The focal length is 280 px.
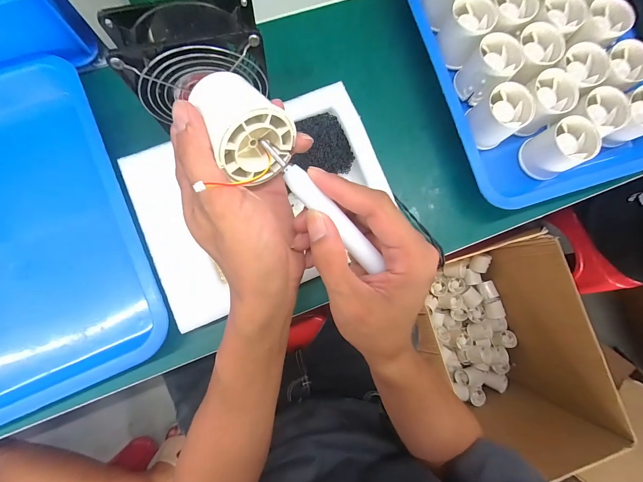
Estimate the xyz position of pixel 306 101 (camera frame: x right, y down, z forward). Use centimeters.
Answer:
(-1.7, -15.3, 31.1)

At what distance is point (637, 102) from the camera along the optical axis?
12.83 inches

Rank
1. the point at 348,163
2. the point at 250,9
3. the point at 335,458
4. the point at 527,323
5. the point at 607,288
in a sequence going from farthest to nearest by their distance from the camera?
the point at 527,323
the point at 607,288
the point at 335,458
the point at 348,163
the point at 250,9

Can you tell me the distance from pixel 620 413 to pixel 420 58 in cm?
88.8

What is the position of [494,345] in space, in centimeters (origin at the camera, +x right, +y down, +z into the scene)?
(56.9, 34.3, 93.6)

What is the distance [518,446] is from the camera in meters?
0.895

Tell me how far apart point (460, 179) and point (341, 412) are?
0.349 m

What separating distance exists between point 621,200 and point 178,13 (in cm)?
86.3

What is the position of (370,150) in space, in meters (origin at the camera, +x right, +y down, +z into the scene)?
(0.053, -0.099, 0.309)

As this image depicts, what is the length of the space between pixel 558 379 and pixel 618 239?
17.05 inches

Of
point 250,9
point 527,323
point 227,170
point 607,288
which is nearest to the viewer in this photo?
point 227,170

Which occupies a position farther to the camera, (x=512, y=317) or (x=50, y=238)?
(x=512, y=317)

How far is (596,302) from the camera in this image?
1190 millimetres

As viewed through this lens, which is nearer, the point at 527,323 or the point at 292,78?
the point at 292,78

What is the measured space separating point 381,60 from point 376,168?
156 mm

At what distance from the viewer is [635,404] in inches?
31.28

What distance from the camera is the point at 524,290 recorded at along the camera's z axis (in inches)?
31.98

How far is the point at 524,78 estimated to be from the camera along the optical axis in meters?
0.310

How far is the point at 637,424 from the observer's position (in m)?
0.813

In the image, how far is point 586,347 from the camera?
676 millimetres

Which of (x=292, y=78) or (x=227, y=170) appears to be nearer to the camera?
(x=227, y=170)

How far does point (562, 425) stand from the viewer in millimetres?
796

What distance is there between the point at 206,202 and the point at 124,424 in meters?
1.151
